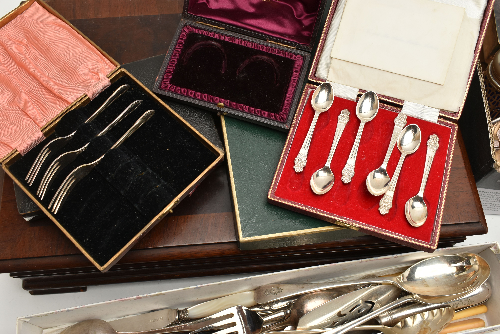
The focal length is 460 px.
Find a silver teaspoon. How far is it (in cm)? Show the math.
Pixel: (417, 201)
Edges: (412, 225), (434, 134)
Apparent size = sqrt((434 - 412)^2 + (225 - 134)^2) = 94 px
Physical size ≈ 8.8 cm
Depth = focal length * physical size / apparent size = 460 * 8.8 / 94 = 43.1 cm
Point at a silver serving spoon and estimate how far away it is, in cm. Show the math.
Pixel: (407, 281)
Edges: (253, 295), (489, 271)
Apparent size = sqrt((489 - 253)^2 + (295 - 271)^2) = 237 px
Physical size ≈ 23.0 cm
Depth = focal length * physical size / apparent size = 460 * 23.0 / 237 = 44.6 cm
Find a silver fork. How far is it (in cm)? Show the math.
Pixel: (75, 154)
Edges: (36, 191), (140, 99)
Apparent size = sqrt((140 - 36)^2 + (191 - 99)^2) = 139 px
Physical size ≈ 13.4 cm
Depth = focal length * physical size / apparent size = 460 * 13.4 / 139 = 44.3 cm
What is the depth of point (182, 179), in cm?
44.5
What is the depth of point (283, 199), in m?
0.437
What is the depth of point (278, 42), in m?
0.509
